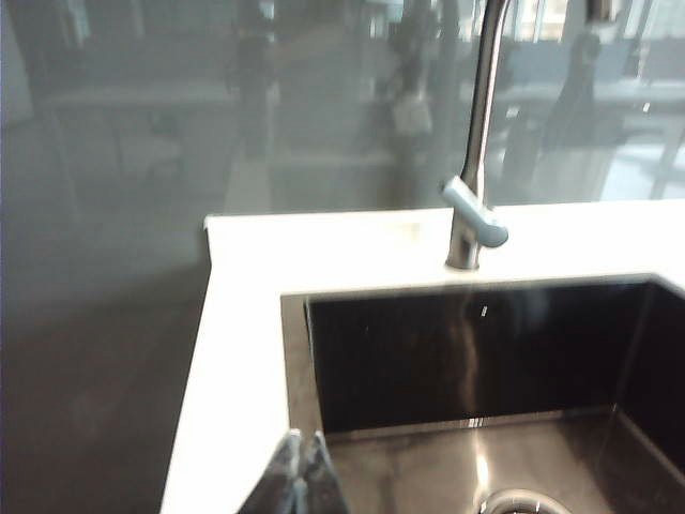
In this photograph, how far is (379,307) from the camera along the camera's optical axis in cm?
56.6

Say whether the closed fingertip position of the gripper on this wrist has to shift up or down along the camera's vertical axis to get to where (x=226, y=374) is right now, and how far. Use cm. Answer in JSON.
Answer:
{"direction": "down", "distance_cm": 6.2}

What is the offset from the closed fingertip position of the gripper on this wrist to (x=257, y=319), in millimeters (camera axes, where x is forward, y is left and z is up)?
(411, 89, -26)

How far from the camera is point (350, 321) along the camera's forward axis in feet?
1.857

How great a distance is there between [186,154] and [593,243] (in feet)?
1.919

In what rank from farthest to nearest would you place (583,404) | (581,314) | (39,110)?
1. (583,404)
2. (581,314)
3. (39,110)

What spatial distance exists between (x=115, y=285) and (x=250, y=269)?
0.641ft

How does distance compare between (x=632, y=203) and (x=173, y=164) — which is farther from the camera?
(x=632, y=203)

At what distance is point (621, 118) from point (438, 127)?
0.269 m

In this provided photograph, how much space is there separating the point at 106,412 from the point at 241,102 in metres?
0.504

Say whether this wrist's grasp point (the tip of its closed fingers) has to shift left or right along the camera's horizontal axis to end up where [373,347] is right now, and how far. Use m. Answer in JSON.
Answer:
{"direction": "right", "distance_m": 0.035}

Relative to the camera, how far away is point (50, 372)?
2.278ft

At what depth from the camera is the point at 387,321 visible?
1.889 ft

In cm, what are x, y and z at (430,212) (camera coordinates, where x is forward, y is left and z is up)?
(69.3, -11.3, 6.5)

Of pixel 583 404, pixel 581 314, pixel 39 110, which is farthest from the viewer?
pixel 583 404

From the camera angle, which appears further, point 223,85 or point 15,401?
point 15,401

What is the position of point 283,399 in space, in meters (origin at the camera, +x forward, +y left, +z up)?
(0.390, 0.055, -0.113)

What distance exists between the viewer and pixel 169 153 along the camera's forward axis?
605 mm

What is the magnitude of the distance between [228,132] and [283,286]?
206mm

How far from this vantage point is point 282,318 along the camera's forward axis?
0.503m

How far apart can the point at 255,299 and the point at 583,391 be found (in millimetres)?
468

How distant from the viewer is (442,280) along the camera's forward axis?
0.604 m

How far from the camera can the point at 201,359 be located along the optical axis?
0.440 meters

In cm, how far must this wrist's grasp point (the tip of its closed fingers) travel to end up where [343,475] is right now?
53.4

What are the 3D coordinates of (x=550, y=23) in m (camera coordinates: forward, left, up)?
(0.621, -0.253, 0.299)

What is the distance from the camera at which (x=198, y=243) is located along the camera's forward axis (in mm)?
658
